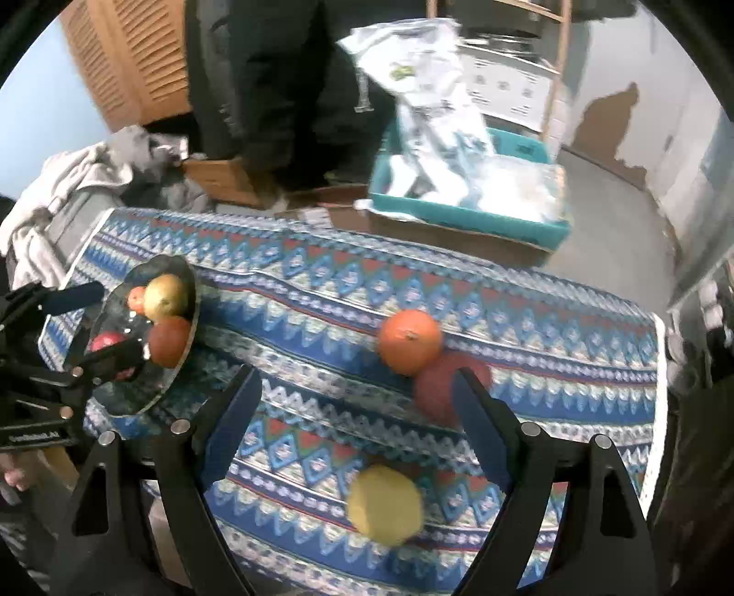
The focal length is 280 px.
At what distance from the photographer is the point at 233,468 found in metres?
0.233

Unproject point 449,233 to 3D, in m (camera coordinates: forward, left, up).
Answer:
(0.444, -0.157, 0.105)

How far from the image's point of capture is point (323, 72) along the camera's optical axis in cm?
43.3

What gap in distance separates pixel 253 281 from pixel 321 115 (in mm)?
417

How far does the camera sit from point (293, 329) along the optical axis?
0.309 metres

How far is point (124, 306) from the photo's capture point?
0.352 metres

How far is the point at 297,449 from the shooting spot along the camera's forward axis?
252 millimetres

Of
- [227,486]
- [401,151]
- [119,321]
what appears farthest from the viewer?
[401,151]

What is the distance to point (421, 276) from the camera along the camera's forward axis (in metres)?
0.317

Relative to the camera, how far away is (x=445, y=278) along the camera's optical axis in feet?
1.020

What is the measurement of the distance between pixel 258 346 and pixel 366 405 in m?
0.131

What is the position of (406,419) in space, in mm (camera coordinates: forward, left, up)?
(265, -52, -125)

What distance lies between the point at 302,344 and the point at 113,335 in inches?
10.99

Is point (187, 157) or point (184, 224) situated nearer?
point (184, 224)

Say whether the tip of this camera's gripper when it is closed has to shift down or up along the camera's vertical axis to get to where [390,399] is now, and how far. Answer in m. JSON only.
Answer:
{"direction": "down", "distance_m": 0.069}

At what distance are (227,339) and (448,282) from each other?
0.844ft

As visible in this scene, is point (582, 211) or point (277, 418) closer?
point (277, 418)

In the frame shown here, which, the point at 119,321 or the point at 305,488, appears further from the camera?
the point at 119,321

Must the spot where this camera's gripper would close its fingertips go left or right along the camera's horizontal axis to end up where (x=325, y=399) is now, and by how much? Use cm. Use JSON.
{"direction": "left", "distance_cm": 3.1}

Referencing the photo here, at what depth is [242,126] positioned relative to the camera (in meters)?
0.463

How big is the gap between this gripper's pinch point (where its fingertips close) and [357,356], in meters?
0.171

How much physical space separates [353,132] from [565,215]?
433 mm

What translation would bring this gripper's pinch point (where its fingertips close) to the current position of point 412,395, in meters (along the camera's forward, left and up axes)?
(0.147, -0.058, -0.066)

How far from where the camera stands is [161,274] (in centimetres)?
34.8

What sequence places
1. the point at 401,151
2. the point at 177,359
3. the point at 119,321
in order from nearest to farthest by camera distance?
the point at 177,359
the point at 119,321
the point at 401,151

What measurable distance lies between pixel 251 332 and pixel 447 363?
208mm

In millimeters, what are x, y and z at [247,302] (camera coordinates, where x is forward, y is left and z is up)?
(313, 125, -7)
